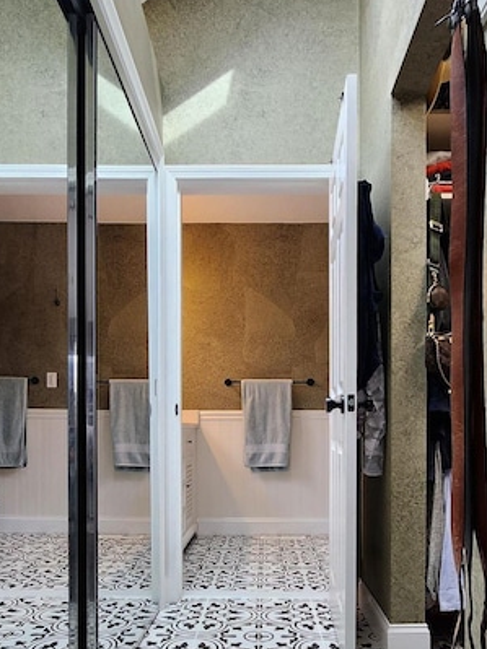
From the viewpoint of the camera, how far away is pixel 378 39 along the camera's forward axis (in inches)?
97.2

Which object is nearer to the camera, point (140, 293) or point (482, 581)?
point (482, 581)

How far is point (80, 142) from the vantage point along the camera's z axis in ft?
5.78

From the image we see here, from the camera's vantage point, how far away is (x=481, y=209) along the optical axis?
1.11 metres

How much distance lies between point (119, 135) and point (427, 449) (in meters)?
1.57

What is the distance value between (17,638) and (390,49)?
216cm

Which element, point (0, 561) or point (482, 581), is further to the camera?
point (0, 561)

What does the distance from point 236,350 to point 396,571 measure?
2.75 meters

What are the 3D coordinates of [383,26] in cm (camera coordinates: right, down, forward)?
(51, -103, 238)

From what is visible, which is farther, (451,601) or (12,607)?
(451,601)

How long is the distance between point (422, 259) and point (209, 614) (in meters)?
1.65

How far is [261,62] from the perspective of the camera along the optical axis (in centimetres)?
302

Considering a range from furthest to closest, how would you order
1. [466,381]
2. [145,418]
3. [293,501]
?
[293,501] > [145,418] > [466,381]

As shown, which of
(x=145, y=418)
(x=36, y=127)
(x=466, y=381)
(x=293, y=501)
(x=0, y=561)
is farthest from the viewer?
(x=293, y=501)

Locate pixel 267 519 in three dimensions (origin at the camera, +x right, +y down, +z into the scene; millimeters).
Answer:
(182, 1463, 4232)

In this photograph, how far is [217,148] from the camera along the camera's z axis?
9.69 ft

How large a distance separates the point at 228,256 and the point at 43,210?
2.91 metres

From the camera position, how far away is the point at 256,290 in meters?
4.55

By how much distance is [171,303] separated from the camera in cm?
267

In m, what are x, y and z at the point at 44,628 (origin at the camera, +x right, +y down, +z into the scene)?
(-0.54, 0.83, 1.50)

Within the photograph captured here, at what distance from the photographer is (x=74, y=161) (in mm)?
1749

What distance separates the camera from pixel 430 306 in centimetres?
203

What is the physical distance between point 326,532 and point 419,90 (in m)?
3.10
